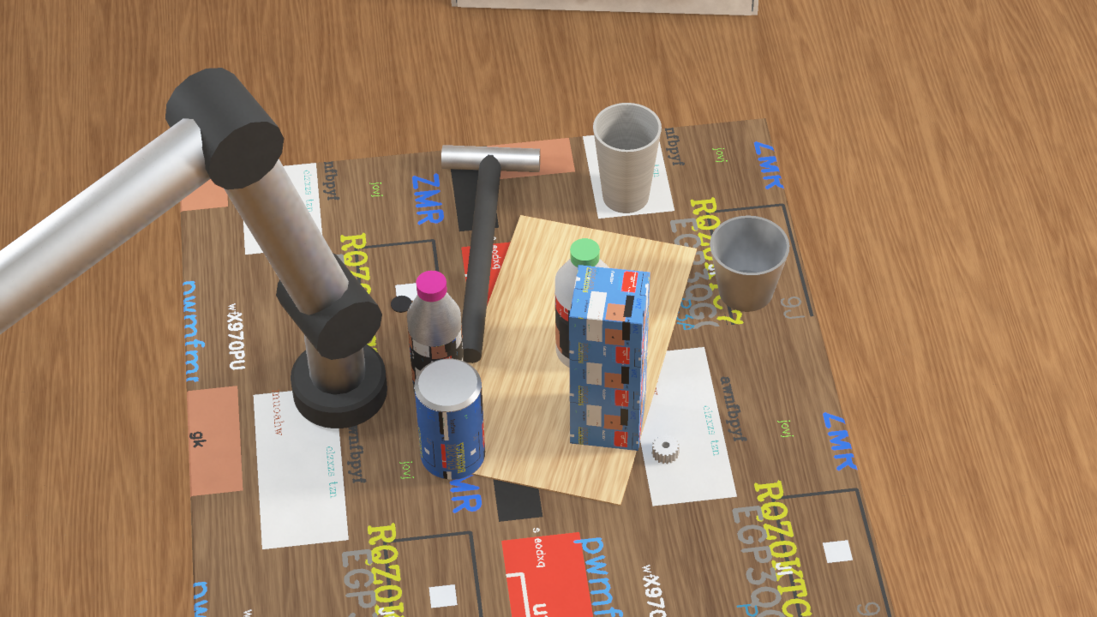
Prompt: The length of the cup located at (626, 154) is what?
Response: 12 cm

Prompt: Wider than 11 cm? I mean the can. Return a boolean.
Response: false

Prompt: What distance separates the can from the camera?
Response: 228 cm

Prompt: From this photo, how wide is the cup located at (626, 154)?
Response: 6 cm

